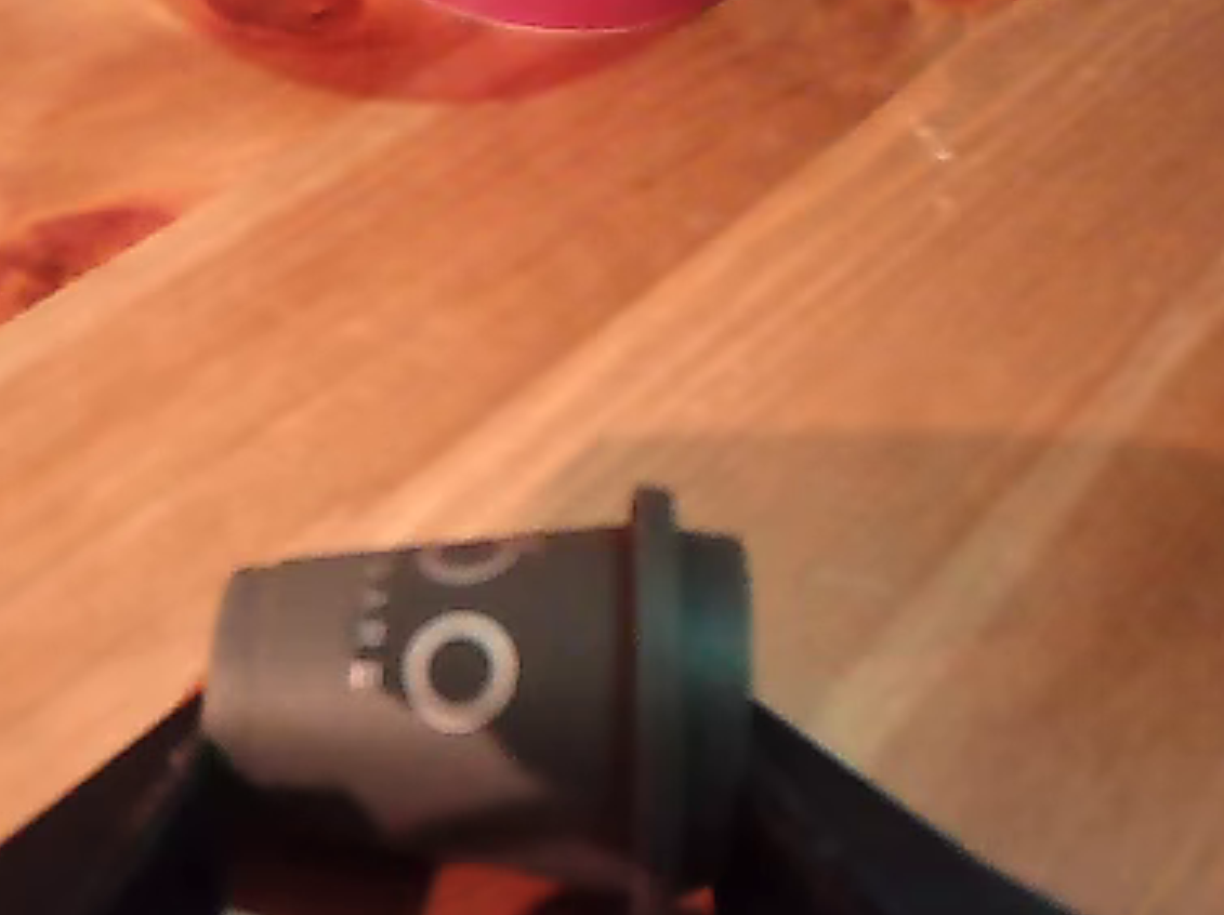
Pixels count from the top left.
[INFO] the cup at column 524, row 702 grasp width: 1.0 inches
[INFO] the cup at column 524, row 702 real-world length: 1.7 inches
